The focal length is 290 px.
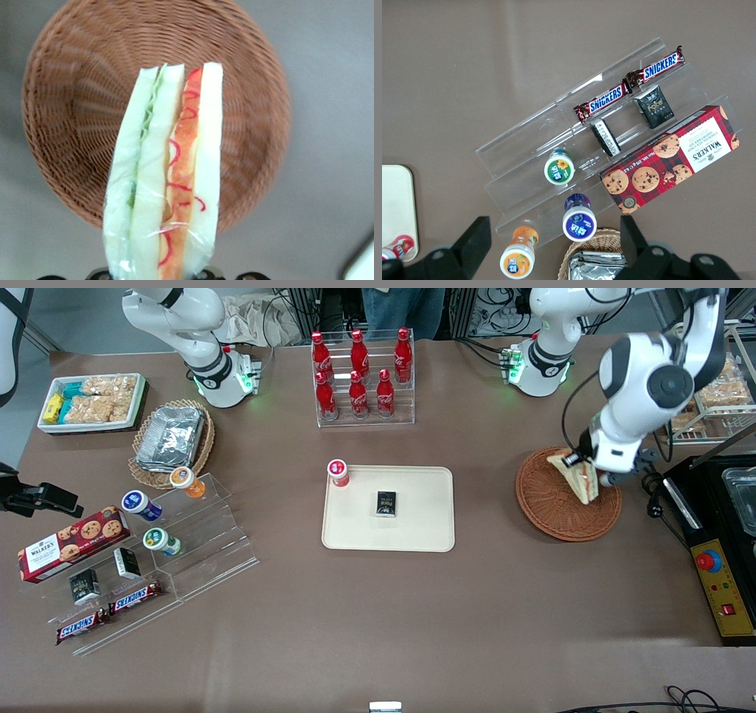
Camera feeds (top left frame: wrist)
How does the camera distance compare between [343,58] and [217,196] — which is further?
[343,58]

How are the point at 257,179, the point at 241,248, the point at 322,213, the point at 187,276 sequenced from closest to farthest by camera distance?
the point at 187,276 → the point at 257,179 → the point at 322,213 → the point at 241,248

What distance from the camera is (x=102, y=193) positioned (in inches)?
14.74

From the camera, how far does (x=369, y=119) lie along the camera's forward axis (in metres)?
0.336

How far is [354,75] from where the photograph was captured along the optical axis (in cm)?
32.8

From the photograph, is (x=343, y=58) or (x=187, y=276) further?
(x=343, y=58)

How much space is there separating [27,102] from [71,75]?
0.188 ft

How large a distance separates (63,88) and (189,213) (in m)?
0.292

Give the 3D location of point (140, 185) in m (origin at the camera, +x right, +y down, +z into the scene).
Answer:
(-0.019, 0.019, 0.121)

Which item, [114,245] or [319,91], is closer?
[114,245]

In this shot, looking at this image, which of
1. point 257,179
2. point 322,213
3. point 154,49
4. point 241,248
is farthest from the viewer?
point 241,248

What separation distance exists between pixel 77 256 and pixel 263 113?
34.1cm

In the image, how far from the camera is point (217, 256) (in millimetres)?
401

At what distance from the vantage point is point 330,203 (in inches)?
14.32

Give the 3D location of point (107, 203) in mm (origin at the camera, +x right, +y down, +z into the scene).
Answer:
(-33, 26, 120)

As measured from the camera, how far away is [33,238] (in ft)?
1.422

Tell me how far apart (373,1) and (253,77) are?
15.2 centimetres

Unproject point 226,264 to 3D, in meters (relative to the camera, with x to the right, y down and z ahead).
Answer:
(0.057, 0.178, 0.402)

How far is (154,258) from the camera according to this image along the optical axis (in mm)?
107

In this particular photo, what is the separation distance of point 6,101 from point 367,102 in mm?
451

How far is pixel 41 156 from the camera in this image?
341 mm

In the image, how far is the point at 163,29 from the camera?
0.333 metres

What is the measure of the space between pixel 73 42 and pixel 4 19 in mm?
112
